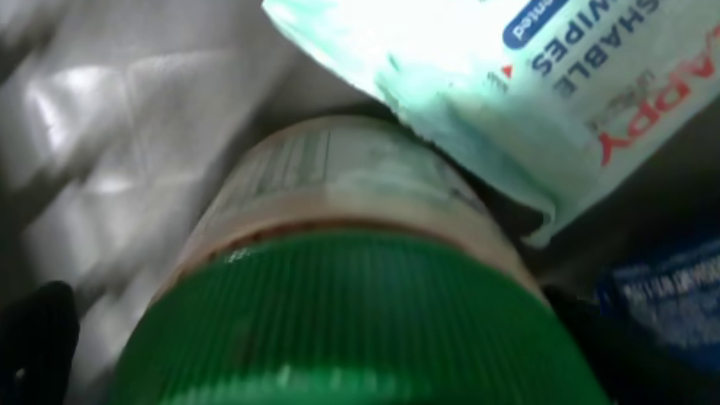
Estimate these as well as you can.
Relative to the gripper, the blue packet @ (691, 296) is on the right.
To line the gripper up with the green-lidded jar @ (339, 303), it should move 0.5 cm right and 3.4 cm up.
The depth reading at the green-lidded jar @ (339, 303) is 5.1 cm.
